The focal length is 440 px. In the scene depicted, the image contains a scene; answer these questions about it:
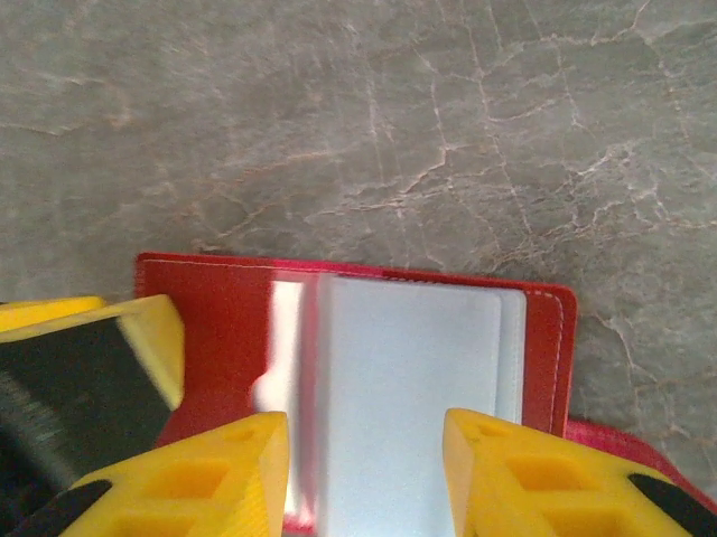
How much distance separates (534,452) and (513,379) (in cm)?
6.0

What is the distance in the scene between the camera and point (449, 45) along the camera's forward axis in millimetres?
133

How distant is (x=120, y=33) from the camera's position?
0.604ft

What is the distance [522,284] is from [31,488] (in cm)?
14.1

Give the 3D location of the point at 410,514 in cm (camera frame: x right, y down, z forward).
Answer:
(1.6, 8.5, 14.7)

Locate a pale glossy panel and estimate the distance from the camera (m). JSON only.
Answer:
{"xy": [409, 370], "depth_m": 0.141}

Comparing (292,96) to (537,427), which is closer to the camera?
(537,427)

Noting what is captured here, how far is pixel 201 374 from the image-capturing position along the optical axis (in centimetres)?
17.1

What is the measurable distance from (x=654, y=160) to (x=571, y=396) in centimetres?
7.1

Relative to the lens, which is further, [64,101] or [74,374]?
[64,101]

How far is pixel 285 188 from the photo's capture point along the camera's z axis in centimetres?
16.1

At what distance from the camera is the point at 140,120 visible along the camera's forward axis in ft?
0.606

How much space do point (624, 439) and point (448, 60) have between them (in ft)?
0.405

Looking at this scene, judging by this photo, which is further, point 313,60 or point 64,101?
point 64,101

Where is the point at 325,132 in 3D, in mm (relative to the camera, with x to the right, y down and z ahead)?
(-13, -46, 152)

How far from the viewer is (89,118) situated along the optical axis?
0.196 m

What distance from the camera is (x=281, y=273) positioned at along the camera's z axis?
0.159 metres

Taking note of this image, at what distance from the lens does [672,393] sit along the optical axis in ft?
0.394
